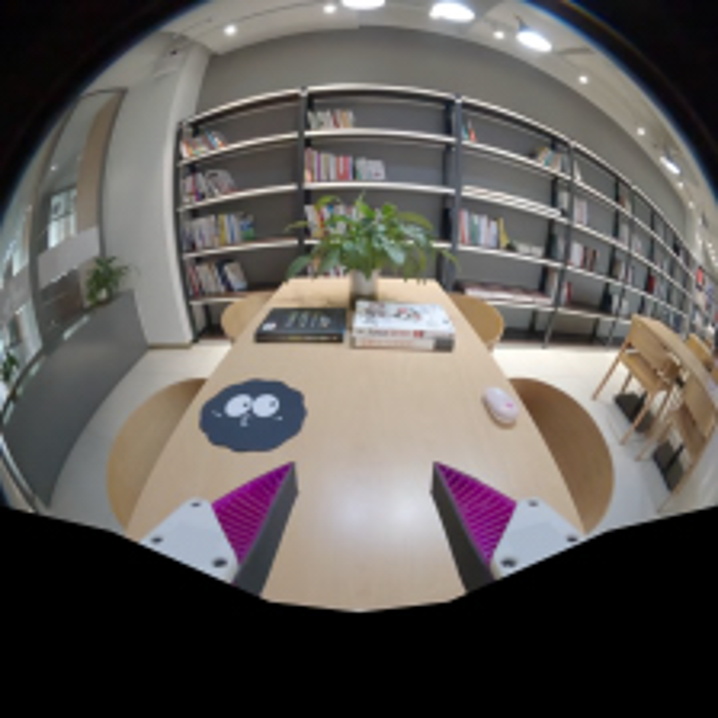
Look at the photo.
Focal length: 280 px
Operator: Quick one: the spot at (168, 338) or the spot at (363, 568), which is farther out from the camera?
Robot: the spot at (168, 338)
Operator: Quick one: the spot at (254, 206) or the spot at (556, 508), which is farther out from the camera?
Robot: the spot at (254, 206)
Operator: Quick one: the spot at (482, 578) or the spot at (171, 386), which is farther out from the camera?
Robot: the spot at (171, 386)
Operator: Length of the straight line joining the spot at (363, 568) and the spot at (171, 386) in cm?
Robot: about 61.7 cm
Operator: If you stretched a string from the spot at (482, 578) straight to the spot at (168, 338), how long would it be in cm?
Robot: about 284.5 cm
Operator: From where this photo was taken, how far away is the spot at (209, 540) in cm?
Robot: about 7.2 cm
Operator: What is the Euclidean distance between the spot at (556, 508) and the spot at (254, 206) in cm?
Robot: about 256.2 cm
